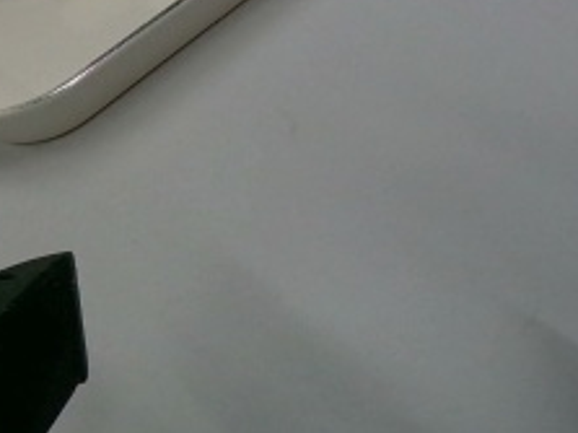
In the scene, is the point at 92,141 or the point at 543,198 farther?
the point at 92,141

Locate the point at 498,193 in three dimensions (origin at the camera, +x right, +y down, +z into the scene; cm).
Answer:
(5.0, -0.5, 13.2)

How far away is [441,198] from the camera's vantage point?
0.134 metres

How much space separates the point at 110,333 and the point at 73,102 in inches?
2.64

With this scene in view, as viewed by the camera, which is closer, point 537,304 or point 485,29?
point 537,304

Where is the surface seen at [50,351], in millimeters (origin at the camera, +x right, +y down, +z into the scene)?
(-34, 19, 81)

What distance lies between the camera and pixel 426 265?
0.406 ft

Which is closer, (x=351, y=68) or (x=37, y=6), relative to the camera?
(x=351, y=68)

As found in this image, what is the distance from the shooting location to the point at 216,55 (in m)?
0.177

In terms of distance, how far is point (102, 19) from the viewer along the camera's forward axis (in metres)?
0.192

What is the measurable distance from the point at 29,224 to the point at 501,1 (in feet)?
0.493

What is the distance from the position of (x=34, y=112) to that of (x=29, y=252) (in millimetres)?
37

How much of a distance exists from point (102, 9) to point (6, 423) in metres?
0.161

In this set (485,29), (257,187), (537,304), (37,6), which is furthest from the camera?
(37,6)

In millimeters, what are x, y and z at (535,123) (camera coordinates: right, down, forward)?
(63, -24, 142)

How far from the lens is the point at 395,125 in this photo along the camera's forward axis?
0.149 metres

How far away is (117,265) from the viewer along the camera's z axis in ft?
0.448

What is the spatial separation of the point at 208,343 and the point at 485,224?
0.222 feet

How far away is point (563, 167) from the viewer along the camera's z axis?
0.133 meters

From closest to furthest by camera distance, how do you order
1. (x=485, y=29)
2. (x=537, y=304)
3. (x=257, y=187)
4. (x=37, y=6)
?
(x=537, y=304) < (x=257, y=187) < (x=485, y=29) < (x=37, y=6)

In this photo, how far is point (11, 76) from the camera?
18.3 cm

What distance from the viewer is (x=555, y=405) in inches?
4.06

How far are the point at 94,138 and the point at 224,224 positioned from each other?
53 millimetres
